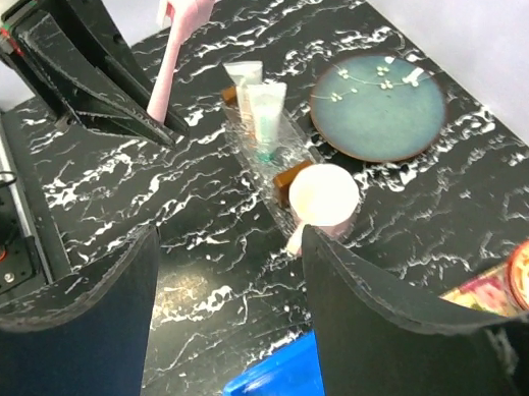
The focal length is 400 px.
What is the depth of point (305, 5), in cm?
79.5
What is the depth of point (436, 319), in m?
0.063
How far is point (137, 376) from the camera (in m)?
0.113
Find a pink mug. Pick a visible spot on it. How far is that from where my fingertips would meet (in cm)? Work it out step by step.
Where the fingertips would meet: at (232, 236), depth ≈ 14.9 cm
Pink mug: at (325, 194), depth ≈ 49.3 cm
Forward = object depth - fingertip depth = 49.3 - 14.9 = 34.4 cm
Right of the fingertips ≈ 11.0 cm
Down from the fingertips ≈ -0.6 cm
Straight-line distance = √(forward² + right² + down²) = √(34.4² + 11.0² + (-0.6)²) = 36.1 cm
